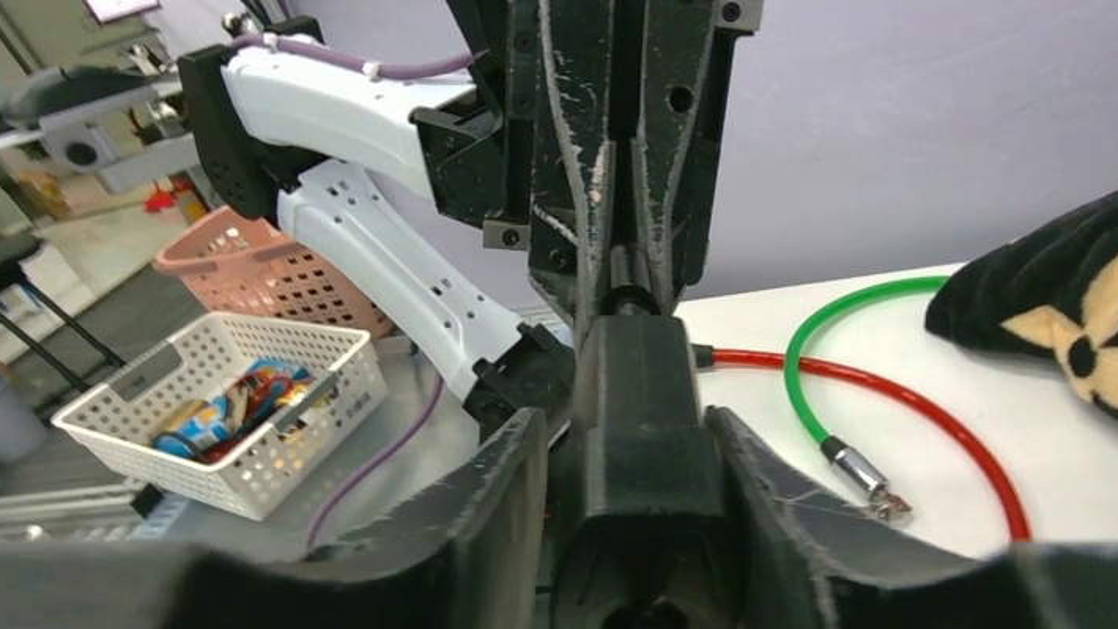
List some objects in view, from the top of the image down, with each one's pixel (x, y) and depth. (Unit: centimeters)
- colorful snack package: [271, 366], 83.5 cm
- colorful snack package: [263, 387], 78.6 cm
- green cable: [799, 402], 57.6 cm
- white plastic basket: [117, 420], 76.1 cm
- colorful snack package: [194, 428], 72.3 cm
- red cable: [1008, 498], 46.1 cm

